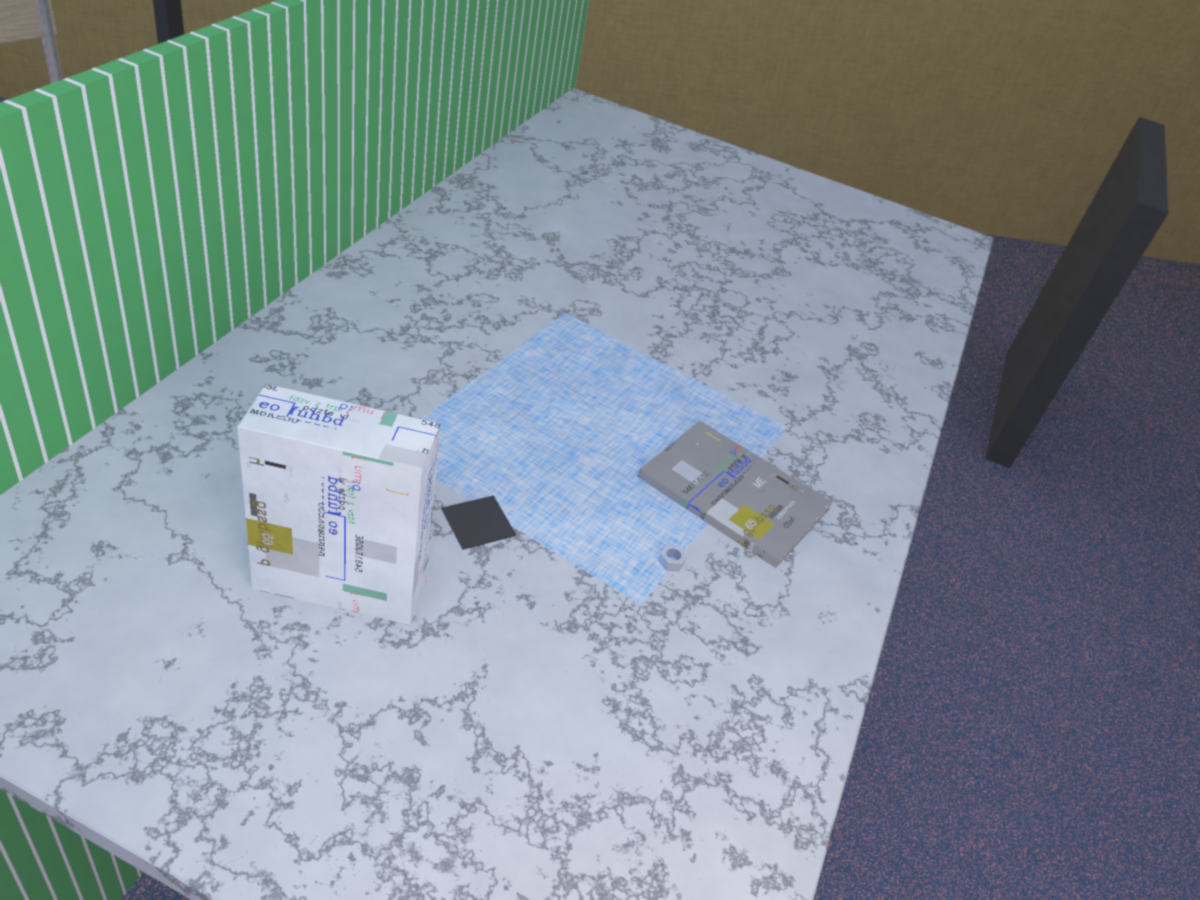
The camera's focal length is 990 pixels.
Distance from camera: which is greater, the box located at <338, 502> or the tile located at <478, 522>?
The tile
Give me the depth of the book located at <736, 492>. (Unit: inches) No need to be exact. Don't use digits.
Forty-six inches
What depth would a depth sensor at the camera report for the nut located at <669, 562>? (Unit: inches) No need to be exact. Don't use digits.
Forty-two inches
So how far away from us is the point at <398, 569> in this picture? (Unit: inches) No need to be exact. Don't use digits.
Thirty-six inches
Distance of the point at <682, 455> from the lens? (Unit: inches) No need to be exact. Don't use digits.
Forty-seven inches
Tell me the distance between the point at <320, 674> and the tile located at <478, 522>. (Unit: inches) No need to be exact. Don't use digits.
Ten inches
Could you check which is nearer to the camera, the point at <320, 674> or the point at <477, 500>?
The point at <320, 674>
